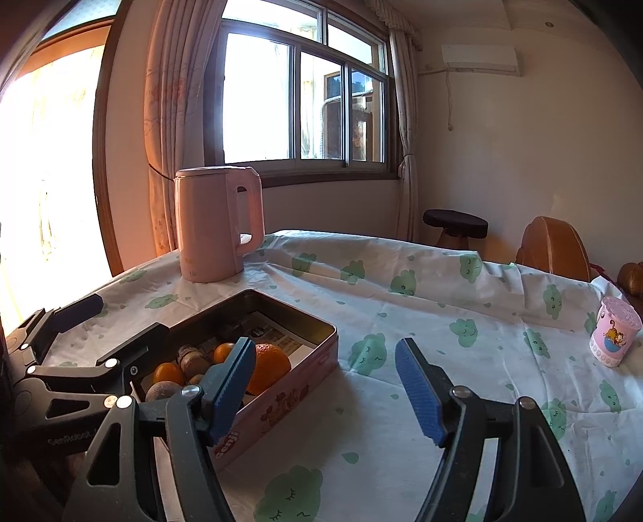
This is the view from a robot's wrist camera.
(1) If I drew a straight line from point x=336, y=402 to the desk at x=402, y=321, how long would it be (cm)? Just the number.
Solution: 16.1
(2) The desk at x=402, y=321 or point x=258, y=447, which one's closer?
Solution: point x=258, y=447
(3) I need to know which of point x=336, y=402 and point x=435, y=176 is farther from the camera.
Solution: point x=435, y=176
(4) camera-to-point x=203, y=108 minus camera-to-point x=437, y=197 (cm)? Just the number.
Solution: -138.7
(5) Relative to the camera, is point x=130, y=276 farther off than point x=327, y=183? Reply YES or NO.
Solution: NO
